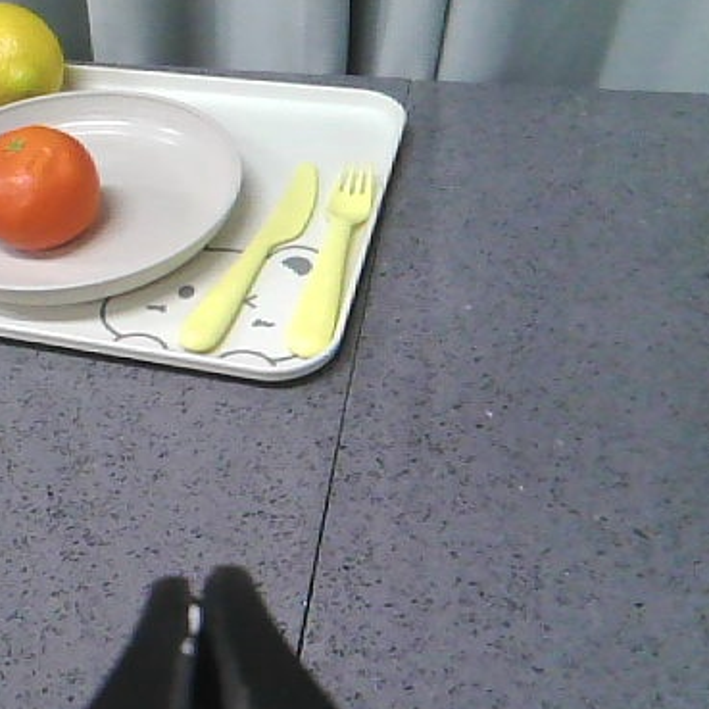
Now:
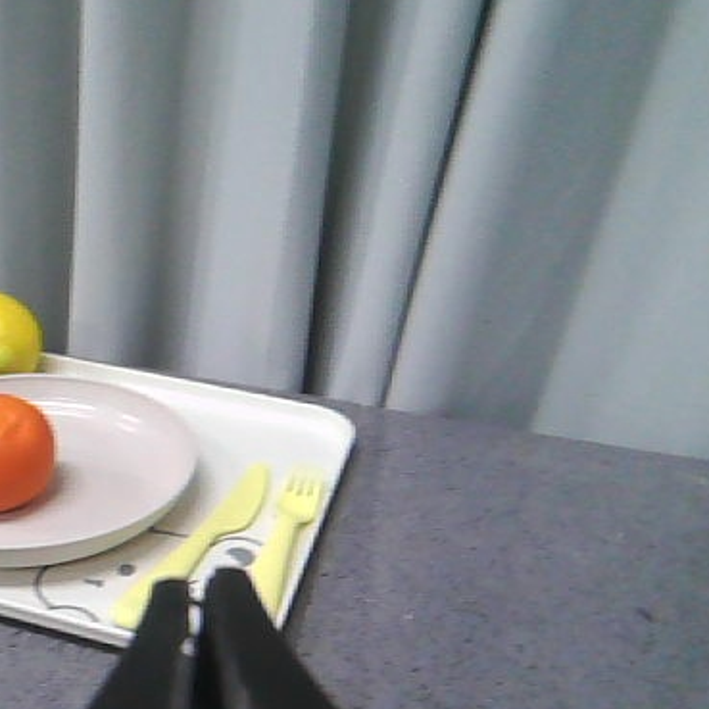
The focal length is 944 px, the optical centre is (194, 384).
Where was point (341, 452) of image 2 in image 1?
[392, 139]
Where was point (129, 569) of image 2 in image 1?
[189, 291]
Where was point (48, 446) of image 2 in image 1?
[90, 175]
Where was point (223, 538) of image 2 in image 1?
[279, 249]
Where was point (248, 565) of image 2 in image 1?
[305, 275]
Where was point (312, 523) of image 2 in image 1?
[367, 223]
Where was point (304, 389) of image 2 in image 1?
[349, 68]
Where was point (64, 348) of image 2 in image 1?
[88, 55]
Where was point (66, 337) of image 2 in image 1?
[88, 41]
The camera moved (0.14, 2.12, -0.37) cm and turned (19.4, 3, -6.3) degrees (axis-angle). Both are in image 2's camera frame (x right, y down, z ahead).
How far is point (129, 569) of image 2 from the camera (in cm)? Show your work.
Same point in image 1: (189, 291)
Lens distortion: small
Corrected for the turn = (189, 291) rotated by (-19.4, -3, 6.3) degrees = (131, 612)
Shift in y = 612 − 569 = 43 px
Pixels from centre = 612 − 384 = 228 px
Depth = (focal length × move down − pixels from centre × move ahead) ÷ shift = (944 × 2.12 − 228 × (-0.37)) ÷ 43 = (2001.28 − (-84.36)) ÷ 43 = 2085.64 ÷ 43 = 48.5 cm
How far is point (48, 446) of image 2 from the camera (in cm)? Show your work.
Same point in image 1: (90, 175)
Lens distortion: small
Corrected for the turn = (90, 175) rotated by (-19.4, -3, 6.3) degrees = (47, 485)
Shift in y = 485 − 446 = 39 px
Pixels from centre = 485 − 384 = 101 px
Depth = (focal length × move down − pixels from centre × move ahead) ÷ shift = (944 × 2.12 − 101 × (-0.37)) ÷ 39 = (2001.28 − (-37.37)) ÷ 39 = 2038.65 ÷ 39 = 52.3 cm
